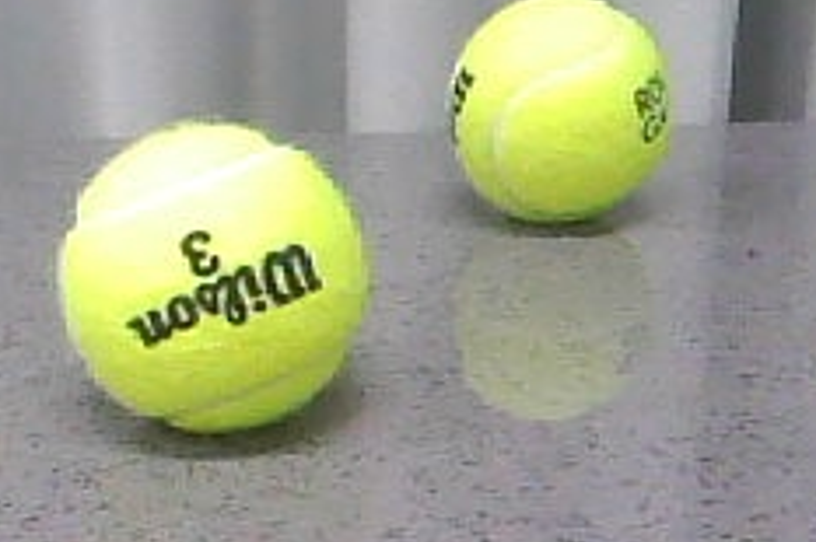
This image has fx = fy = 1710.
Q1. What's the camera depth reading for the ball at (215, 281)? (Unit: centimeters) Round it. Format: JSON
A1. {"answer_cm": 36}

Q2. Looking at the ball at (215, 281), how wide is it? (Unit: centimeters) Round it. Format: JSON
A2. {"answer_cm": 7}

